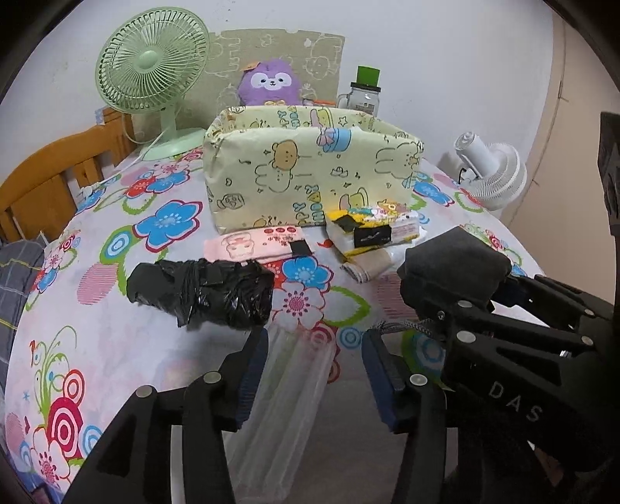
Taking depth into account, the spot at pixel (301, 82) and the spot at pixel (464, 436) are 0.69 m apart.
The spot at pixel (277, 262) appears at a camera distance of 0.20 m.
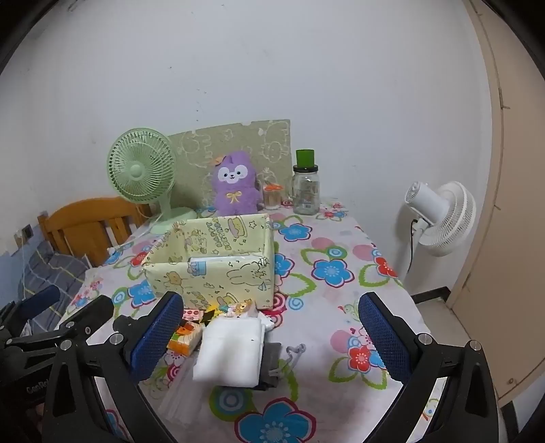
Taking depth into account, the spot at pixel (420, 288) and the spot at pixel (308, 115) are 1.14 m apart.
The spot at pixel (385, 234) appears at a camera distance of 0.80 m.
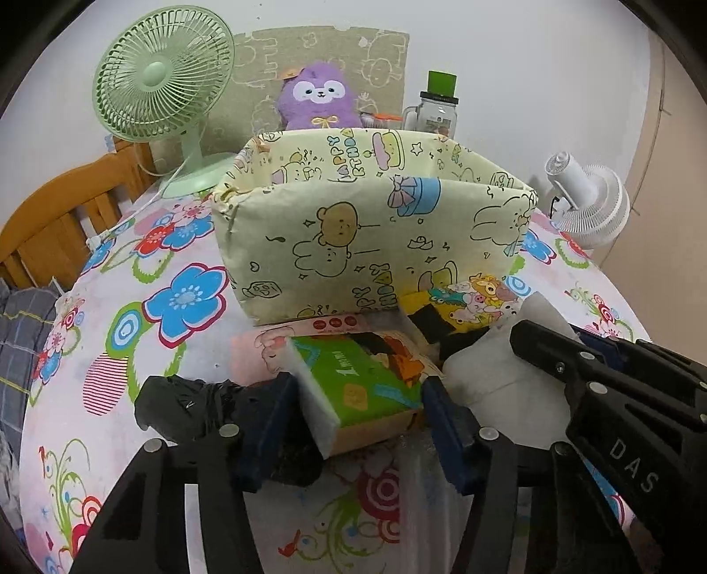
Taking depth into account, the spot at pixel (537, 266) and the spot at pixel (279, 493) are 0.31 m apart.
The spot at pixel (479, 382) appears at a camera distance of 0.12 m.
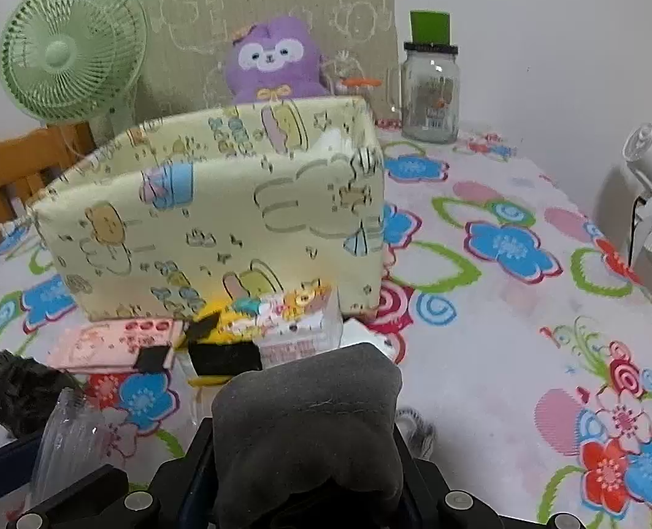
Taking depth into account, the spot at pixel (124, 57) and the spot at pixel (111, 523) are 0.49 m apart.
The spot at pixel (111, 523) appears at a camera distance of 0.05 m.
